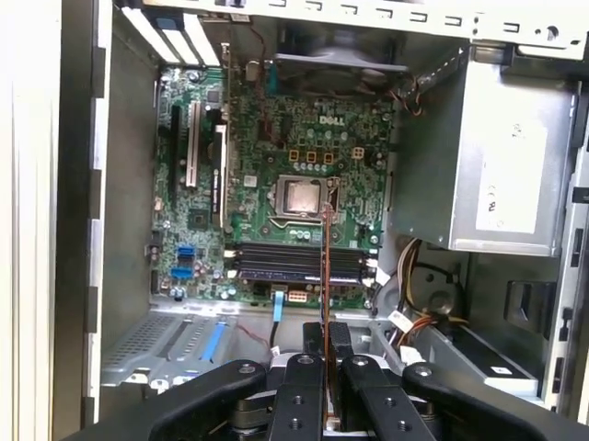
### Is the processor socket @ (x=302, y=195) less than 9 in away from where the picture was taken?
No.

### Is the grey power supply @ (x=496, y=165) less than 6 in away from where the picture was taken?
No.

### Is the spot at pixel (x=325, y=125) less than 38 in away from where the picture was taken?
Yes.

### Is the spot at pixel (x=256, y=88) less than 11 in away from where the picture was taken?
No.

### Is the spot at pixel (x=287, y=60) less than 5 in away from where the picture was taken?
No.

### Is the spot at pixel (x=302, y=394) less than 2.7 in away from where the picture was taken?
No.

